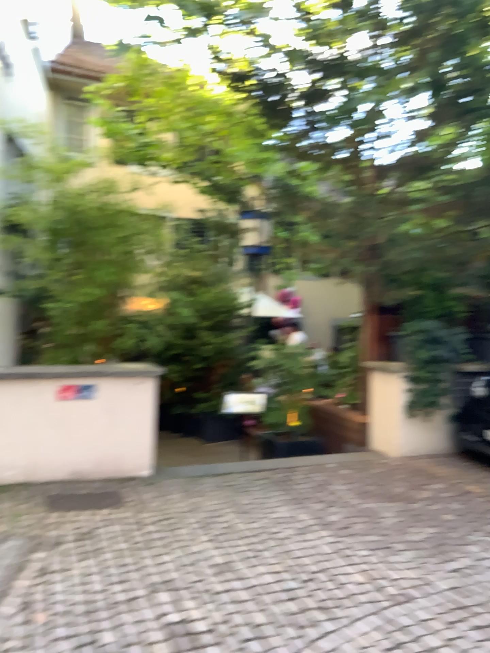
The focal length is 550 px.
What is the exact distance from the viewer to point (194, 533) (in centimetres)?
349

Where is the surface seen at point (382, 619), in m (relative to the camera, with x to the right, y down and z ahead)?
(0.67, 1.46, 2.66)

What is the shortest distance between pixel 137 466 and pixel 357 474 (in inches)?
75.9

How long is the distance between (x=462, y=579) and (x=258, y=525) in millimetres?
1280

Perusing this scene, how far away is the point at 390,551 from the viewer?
3436 millimetres

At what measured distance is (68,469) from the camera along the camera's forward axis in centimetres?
441

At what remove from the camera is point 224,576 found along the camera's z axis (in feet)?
9.72

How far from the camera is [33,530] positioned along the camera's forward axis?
3365mm

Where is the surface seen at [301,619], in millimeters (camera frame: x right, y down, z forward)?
(273, 1435, 2625)

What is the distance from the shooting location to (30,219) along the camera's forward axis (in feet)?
15.4

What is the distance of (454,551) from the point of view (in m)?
3.50

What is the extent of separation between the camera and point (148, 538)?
11.1 feet

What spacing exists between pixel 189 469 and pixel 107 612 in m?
2.23

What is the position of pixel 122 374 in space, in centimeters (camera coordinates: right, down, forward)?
(-101, 46, 457)

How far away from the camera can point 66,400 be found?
172 inches
